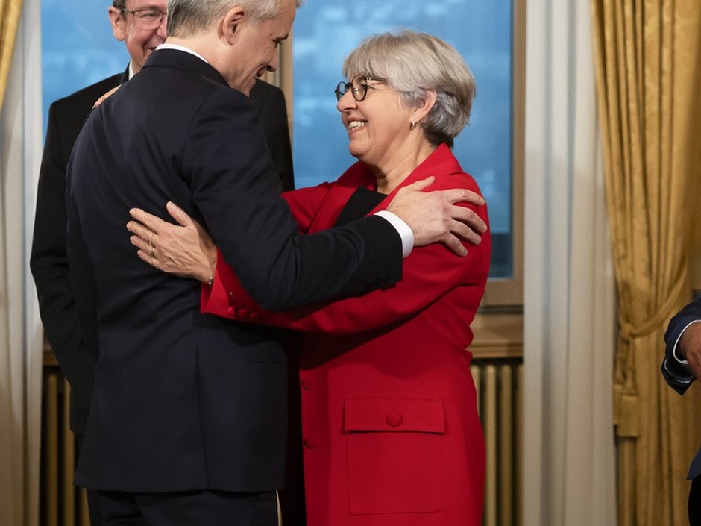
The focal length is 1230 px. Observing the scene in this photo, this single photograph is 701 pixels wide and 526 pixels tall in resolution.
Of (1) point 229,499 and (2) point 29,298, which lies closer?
(1) point 229,499

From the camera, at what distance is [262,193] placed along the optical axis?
78.4 inches

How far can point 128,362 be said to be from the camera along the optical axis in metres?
2.09

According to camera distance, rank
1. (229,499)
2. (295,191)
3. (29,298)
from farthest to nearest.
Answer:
1. (29,298)
2. (295,191)
3. (229,499)

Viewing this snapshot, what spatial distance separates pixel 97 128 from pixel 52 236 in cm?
81

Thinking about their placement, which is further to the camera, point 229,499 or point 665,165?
point 665,165

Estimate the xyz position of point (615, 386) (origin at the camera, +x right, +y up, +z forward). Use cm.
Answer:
(84, -39, 392)

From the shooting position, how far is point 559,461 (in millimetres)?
3906

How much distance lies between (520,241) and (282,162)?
1.45m

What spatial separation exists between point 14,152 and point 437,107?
1.64 metres

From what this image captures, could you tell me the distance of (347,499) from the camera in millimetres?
2302

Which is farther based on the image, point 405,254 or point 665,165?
point 665,165

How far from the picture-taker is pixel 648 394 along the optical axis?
3.86 metres

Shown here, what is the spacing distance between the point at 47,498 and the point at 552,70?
2.05 meters

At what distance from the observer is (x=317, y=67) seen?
13.3ft

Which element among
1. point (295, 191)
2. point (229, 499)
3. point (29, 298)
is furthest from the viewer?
point (29, 298)

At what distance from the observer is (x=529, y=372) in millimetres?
3895

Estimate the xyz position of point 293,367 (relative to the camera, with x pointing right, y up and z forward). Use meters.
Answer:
(-0.11, -0.21, 2.47)

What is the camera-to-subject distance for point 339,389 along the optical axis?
2320mm

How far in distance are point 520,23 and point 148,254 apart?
241 cm

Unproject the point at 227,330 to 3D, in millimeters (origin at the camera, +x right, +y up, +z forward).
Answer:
(-210, -116, 2098)

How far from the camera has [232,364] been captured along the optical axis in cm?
210

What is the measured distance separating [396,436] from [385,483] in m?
0.09
